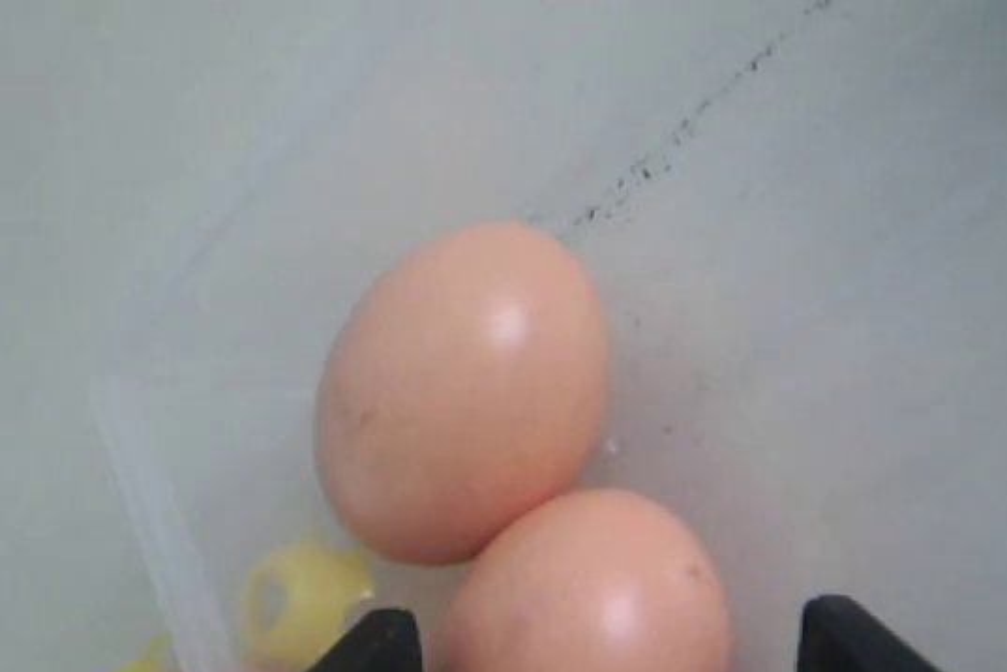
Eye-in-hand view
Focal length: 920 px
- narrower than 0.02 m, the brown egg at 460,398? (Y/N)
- N
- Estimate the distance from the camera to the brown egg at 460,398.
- 0.13 m
